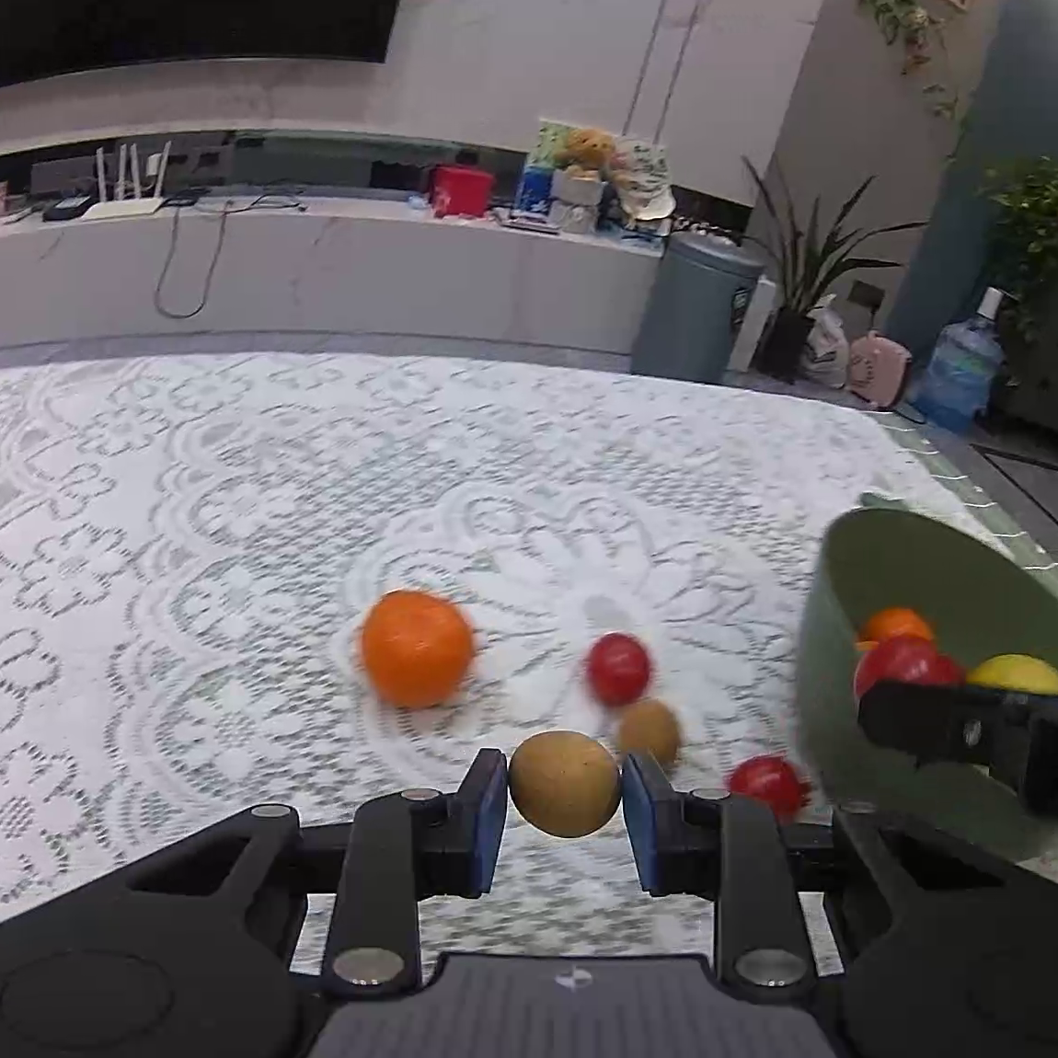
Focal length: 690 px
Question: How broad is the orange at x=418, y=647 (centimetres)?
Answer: roughly 4.3 centimetres

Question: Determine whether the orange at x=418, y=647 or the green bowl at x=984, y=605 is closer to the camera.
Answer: It's the orange.

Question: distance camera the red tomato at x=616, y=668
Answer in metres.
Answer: Approximately 0.286 metres.

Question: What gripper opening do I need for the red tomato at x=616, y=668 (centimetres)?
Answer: 2.8 centimetres, roughly.

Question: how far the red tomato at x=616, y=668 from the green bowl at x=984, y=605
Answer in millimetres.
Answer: My estimate is 228 millimetres.

